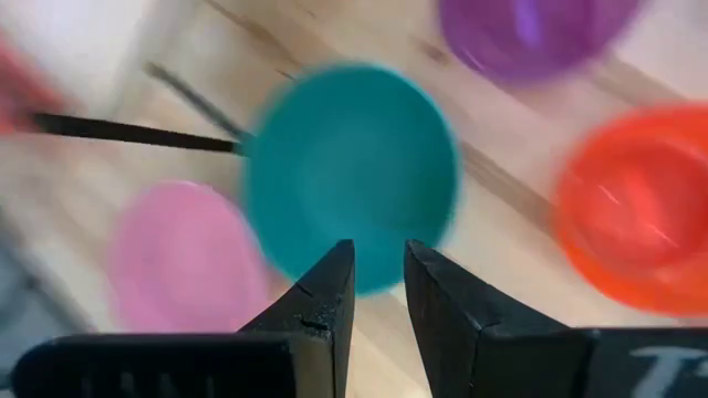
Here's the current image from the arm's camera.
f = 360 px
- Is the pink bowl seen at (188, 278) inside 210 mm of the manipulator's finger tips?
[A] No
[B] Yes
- A
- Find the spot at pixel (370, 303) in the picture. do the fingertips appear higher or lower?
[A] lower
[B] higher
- B
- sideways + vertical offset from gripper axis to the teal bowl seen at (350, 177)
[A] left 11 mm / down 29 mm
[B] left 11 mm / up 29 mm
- A
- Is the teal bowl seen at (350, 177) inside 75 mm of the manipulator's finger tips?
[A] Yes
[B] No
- B
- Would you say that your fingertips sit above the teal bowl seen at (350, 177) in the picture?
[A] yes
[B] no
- B
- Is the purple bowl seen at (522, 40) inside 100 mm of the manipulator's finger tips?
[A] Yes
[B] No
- B
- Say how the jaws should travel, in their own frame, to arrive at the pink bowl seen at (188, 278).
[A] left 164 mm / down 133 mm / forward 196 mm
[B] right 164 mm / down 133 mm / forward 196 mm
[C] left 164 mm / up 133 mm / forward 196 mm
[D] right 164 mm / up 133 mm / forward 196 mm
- A
